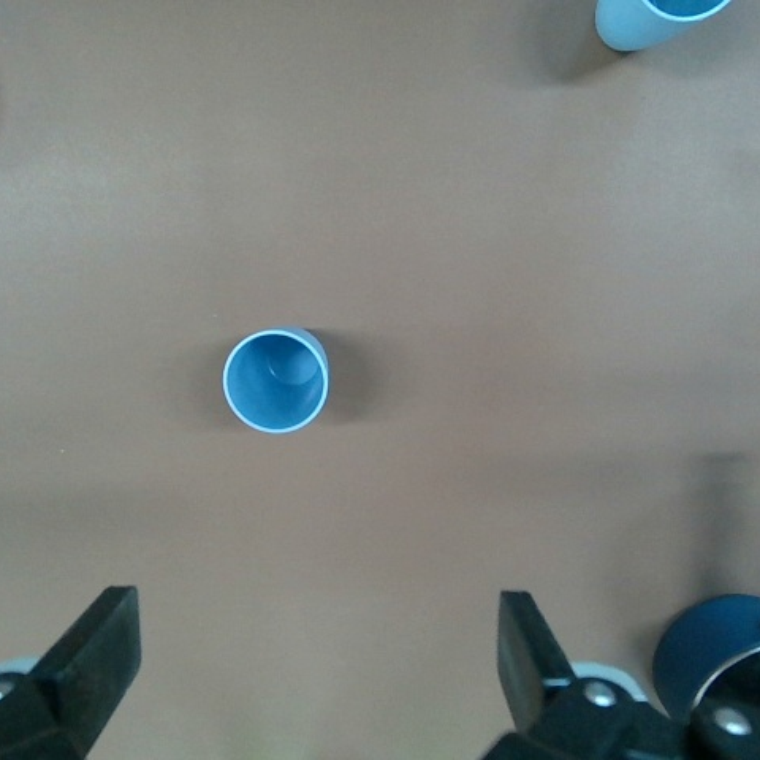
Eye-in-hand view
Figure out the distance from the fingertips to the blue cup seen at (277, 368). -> roughly 404 millimeters
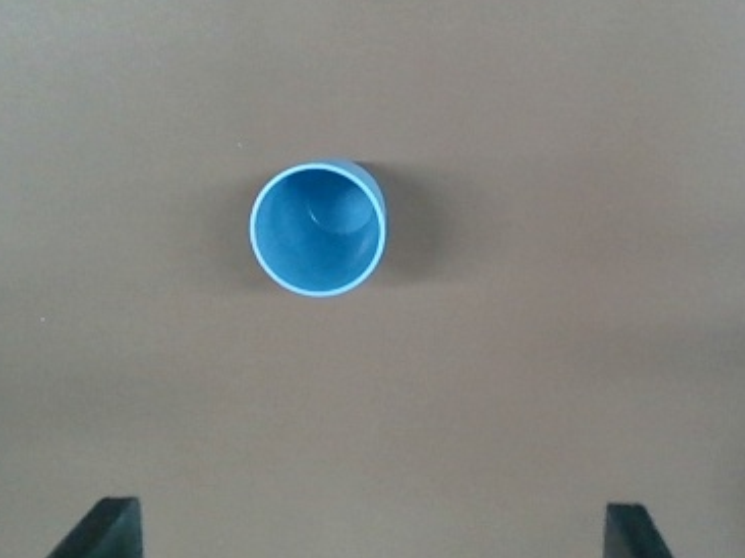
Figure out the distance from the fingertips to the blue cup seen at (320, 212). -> roughly 402 millimeters
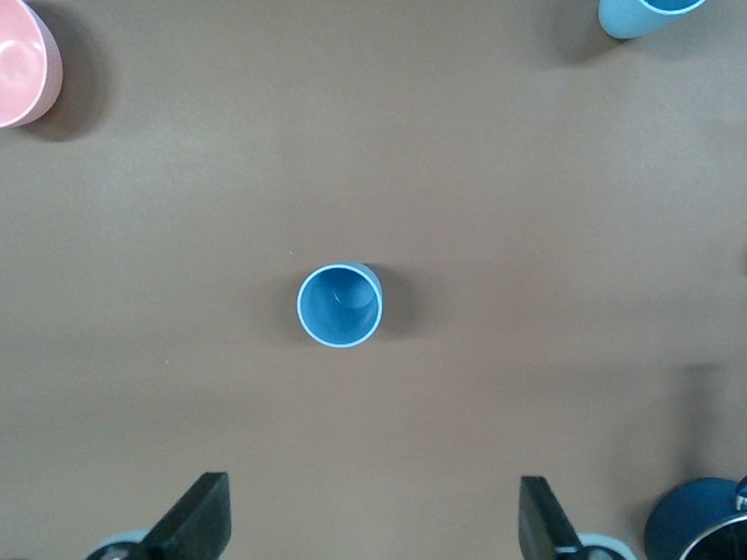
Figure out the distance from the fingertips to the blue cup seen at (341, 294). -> roughly 403 millimeters
